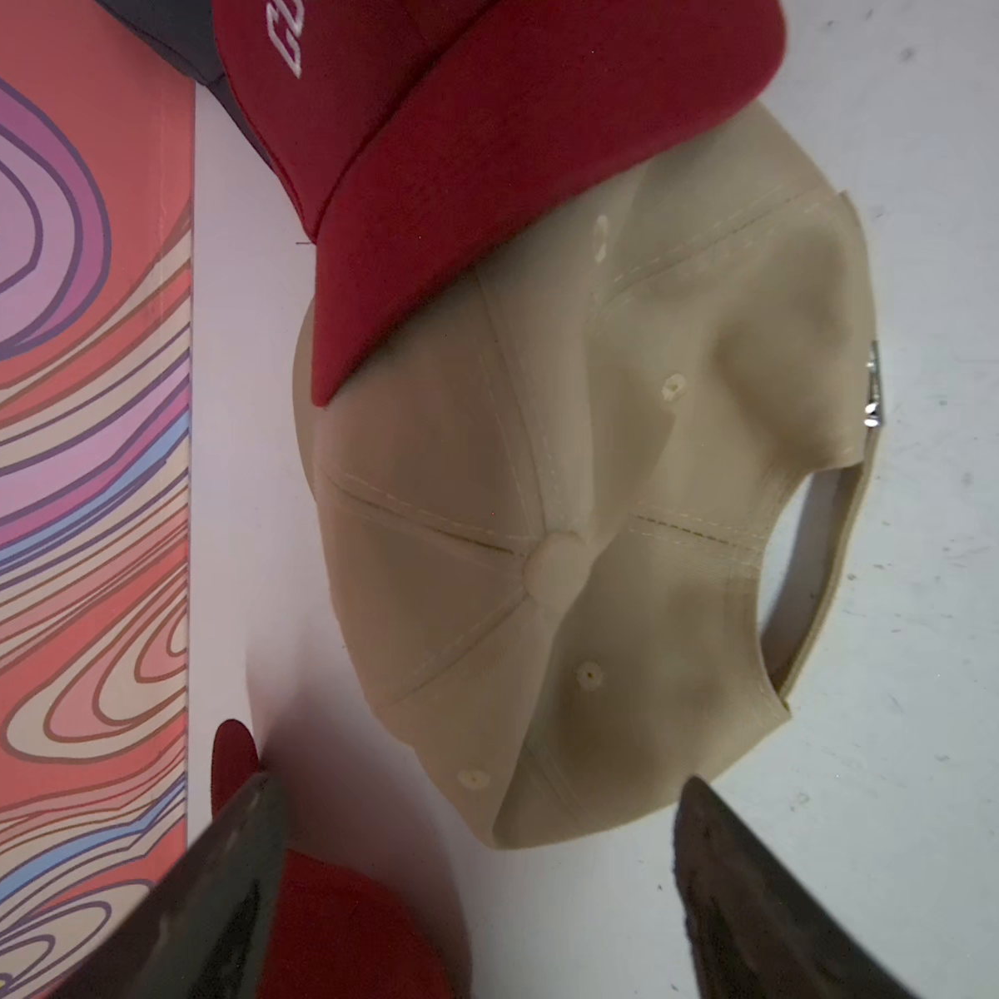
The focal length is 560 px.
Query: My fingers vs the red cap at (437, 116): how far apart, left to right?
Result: To line the gripper up with the red cap at (437, 116), it needs to move 8mm left.
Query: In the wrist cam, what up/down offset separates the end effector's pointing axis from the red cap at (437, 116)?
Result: According to the wrist camera, the red cap at (437, 116) sits relative to the claw's center line at 103mm up.
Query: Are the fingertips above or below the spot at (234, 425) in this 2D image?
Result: In the 2D image, the fingertips are below the spot at (234, 425).
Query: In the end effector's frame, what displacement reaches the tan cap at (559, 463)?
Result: In the tool frame, the tan cap at (559, 463) is offset from the fingertips by 19mm right, 38mm up and 49mm forward.
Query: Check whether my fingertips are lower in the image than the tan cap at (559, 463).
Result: Yes.
